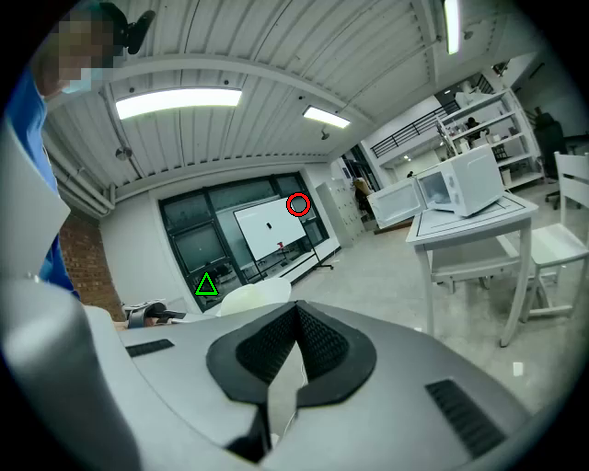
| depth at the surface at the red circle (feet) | 10.7 |
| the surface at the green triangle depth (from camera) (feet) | 6.2 |
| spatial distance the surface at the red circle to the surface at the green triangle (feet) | 8.2 |
